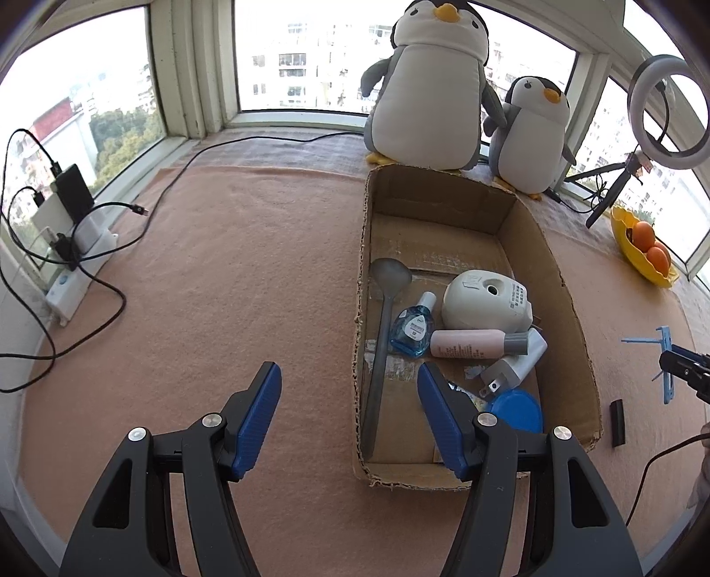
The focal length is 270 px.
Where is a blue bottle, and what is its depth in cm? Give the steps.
Position in the image: (412, 329)
Opposite edges: (397, 317), (434, 328)
Span in pixels = √((434 − 397)² + (328 − 317)²) = 39 px
True span ≈ 2.9 cm
Distance = focal length × true span / span in pixels = 270 × 2.9 / 39 = 20.1 cm
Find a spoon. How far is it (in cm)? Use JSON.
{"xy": [390, 275], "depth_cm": 23.1}
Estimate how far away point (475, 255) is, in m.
0.261
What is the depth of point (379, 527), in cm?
12.7
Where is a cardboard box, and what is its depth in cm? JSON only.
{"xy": [447, 225], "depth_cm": 28.8}
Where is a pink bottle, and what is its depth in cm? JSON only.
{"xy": [489, 343], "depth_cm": 16.2}
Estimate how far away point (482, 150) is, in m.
0.420
